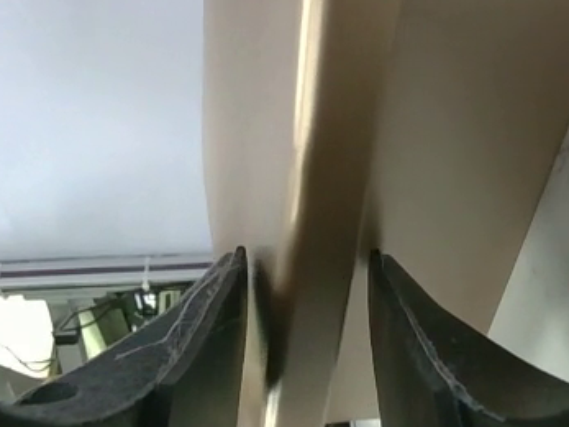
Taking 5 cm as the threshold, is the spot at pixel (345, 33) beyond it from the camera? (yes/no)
Yes.

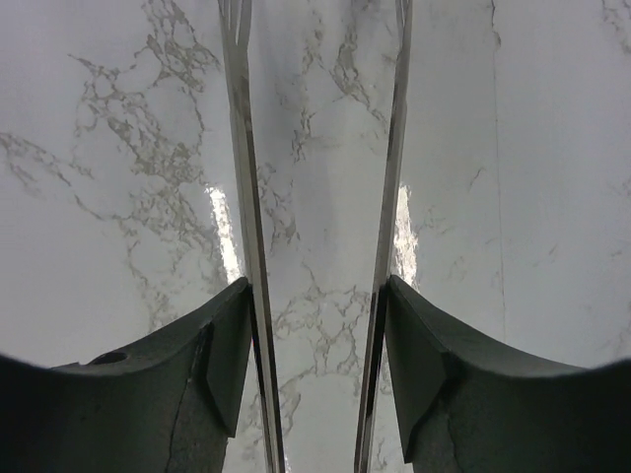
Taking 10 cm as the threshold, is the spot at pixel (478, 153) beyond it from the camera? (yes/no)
Yes.

